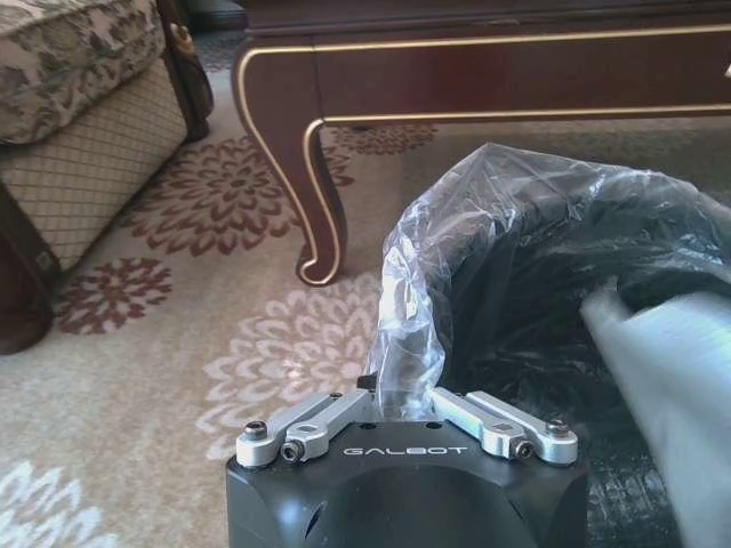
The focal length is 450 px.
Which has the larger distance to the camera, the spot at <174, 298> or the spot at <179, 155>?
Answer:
the spot at <179, 155>
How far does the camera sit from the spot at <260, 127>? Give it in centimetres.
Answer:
65.0 centimeters
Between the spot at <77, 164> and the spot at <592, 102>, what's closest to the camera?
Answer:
the spot at <592, 102>
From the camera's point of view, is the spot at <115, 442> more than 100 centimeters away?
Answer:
no
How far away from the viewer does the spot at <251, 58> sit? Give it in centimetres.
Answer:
58.6 centimeters
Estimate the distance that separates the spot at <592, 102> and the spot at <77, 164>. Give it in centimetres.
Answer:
91.0 centimeters
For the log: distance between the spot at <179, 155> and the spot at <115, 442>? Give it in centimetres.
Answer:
92.4 centimeters
